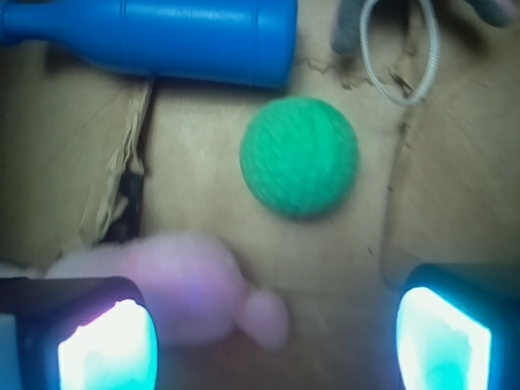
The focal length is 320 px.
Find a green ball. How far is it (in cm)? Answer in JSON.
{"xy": [299, 155], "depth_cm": 10.3}
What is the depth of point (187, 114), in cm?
13.6
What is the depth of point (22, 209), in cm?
13.5
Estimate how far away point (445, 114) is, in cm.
13.0
